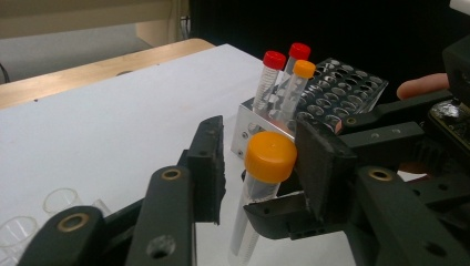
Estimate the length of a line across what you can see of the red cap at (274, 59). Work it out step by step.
Real span ≈ 2.1 cm
Endpoints: (264, 56), (284, 63)
Apparent span = √((284 − 264)² + (63 − 56)²) = 21 px
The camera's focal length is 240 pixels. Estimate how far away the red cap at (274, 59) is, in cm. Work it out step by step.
Distance = focal length × real span ÷ apparent span = 240 × 2.1 ÷ 21 = 24.0 cm
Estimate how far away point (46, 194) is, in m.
0.233
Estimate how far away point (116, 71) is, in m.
0.457
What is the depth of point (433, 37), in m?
0.724
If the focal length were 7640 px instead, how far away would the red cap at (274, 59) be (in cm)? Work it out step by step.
Distance = focal length × real span ÷ apparent span = 7640 × 2.1 ÷ 21 = 764.0 cm
